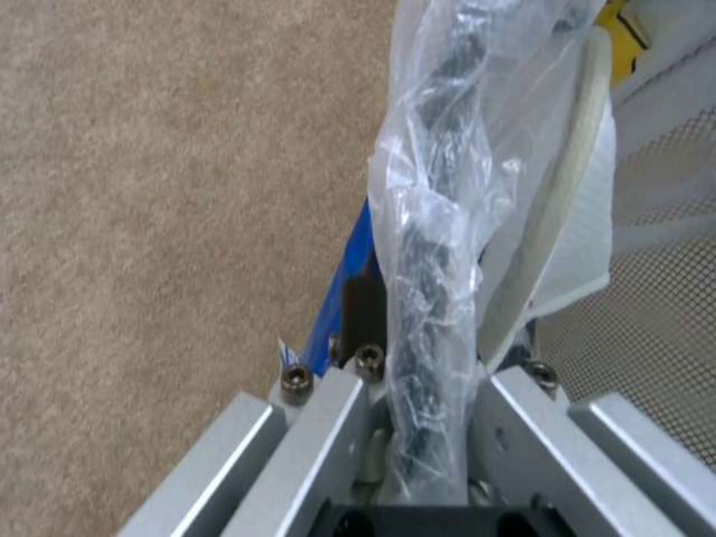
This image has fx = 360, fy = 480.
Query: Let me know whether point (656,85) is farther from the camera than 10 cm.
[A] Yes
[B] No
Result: [A] Yes
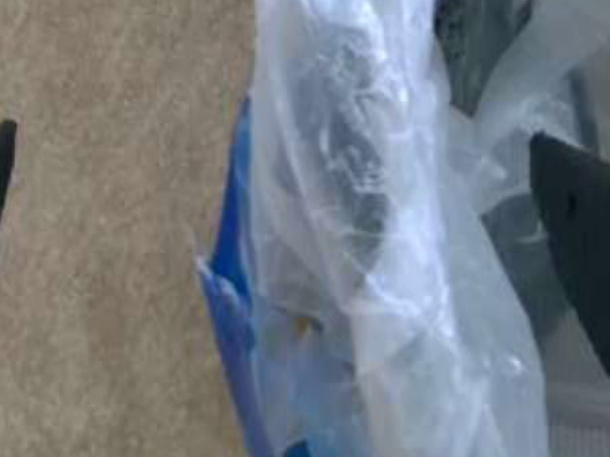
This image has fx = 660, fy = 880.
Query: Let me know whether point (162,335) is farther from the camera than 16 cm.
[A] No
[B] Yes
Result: [B] Yes
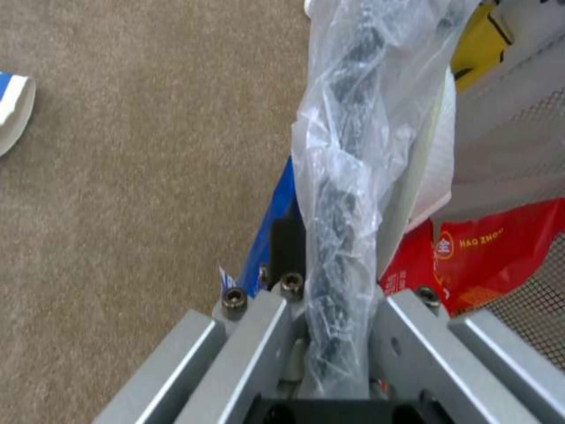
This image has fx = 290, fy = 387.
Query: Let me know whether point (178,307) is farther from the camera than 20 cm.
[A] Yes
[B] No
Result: [A] Yes
